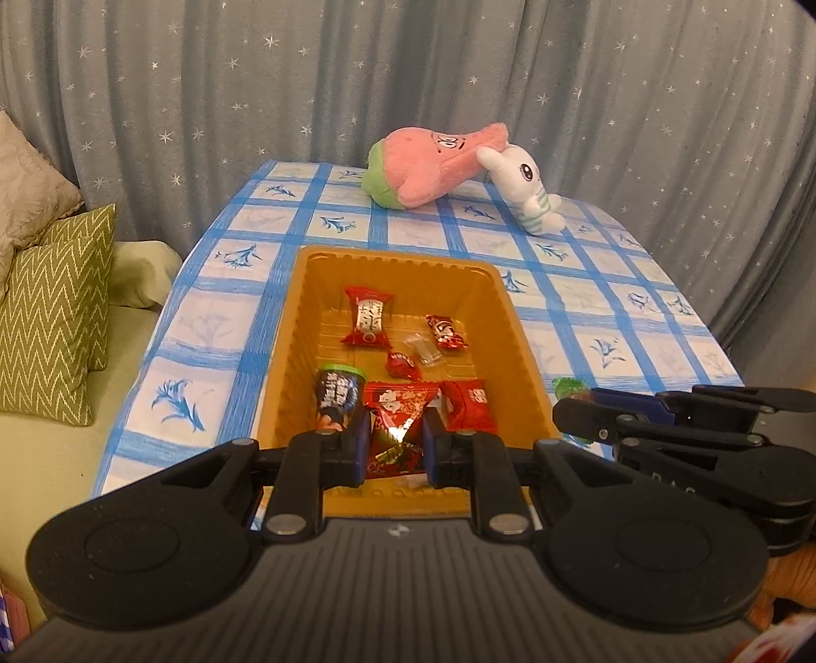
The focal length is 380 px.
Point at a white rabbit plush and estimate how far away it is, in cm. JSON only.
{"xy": [514, 171], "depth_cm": 54.1}
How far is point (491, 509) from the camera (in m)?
0.065
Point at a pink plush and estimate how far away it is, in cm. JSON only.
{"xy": [423, 164], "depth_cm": 54.4}
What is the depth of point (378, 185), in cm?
57.5
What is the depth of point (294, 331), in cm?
30.1
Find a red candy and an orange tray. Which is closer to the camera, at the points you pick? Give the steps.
Red candy: pixel (366, 302), depth ~ 37.7 cm
Orange tray: pixel (465, 291), depth ~ 41.9 cm
Comparison: 37.7 < 41.9
Closer: red candy
